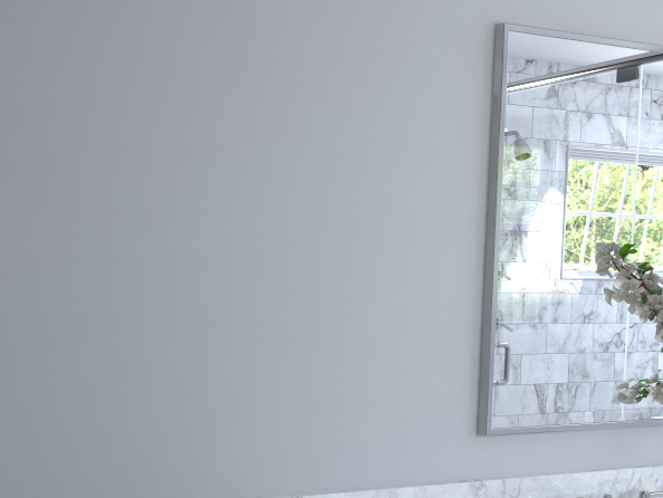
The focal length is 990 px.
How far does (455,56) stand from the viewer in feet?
7.75

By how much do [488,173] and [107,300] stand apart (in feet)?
3.19

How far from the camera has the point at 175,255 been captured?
2045 millimetres

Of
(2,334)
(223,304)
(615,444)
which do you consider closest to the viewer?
(2,334)

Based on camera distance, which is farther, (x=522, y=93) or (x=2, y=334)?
(x=522, y=93)

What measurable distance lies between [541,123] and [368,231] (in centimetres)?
53

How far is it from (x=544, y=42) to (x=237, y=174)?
852 mm

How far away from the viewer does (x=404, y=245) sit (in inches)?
90.7

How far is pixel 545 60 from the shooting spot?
2449 mm

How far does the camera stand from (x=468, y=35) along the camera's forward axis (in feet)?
7.79

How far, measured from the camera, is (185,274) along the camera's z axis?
205cm

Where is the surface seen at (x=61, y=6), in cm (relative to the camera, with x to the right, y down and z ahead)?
(-52, -47, 193)

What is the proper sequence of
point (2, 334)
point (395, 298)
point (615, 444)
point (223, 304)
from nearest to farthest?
point (2, 334) → point (223, 304) → point (395, 298) → point (615, 444)

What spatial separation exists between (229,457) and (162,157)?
653 mm

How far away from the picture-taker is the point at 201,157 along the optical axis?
2.07 meters

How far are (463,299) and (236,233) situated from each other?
1.99ft

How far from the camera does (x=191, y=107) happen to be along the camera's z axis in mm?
2057

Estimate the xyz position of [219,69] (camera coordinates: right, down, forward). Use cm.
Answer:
(-24, -37, 208)

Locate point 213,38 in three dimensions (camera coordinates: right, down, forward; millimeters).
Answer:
(-246, -436, 2080)

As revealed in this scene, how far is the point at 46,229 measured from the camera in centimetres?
192

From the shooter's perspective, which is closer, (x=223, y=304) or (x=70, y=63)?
(x=70, y=63)

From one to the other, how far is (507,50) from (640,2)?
1.52 feet

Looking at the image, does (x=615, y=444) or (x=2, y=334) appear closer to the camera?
(x=2, y=334)
